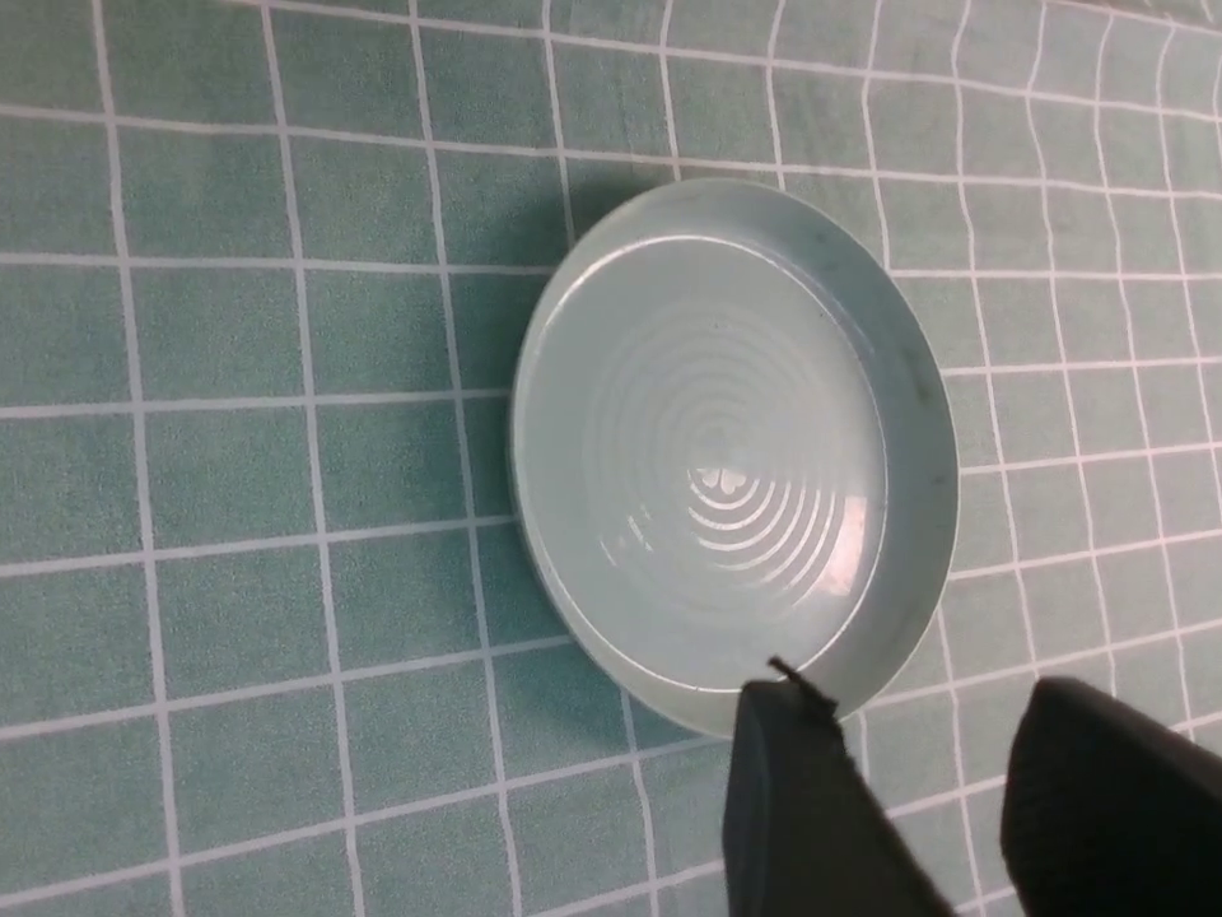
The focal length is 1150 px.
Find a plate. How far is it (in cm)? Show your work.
Position in the image: (733, 441)
Endpoints: (677, 184), (772, 655)
Apparent size = √((772 − 677)² + (655 − 184)²) = 480 px
True size ≈ 16.3 cm
Distance from the camera = focal length × true size ÷ apparent size = 1150 × 16.3 ÷ 480 = 39.1 cm
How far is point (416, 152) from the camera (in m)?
0.364
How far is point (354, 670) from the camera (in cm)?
33.1
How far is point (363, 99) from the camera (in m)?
0.357
